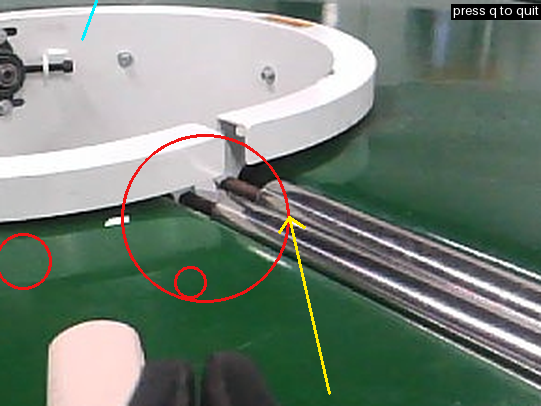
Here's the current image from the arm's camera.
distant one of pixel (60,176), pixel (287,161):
pixel (287,161)
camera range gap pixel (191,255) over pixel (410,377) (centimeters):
12.2
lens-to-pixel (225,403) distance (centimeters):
10.4
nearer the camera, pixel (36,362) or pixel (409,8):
pixel (36,362)
